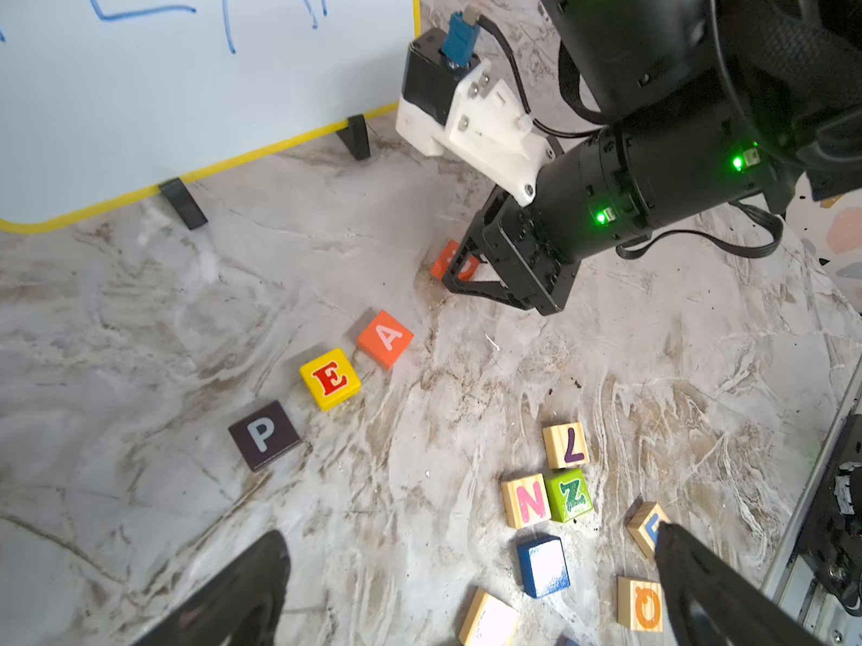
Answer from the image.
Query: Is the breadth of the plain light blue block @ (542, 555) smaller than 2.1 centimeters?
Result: nope
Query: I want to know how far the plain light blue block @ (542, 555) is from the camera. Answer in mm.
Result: approximately 255 millimeters
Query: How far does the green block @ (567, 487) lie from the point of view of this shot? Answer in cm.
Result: approximately 27.0 centimeters
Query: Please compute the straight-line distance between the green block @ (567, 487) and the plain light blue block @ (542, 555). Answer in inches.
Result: approximately 1.8 inches
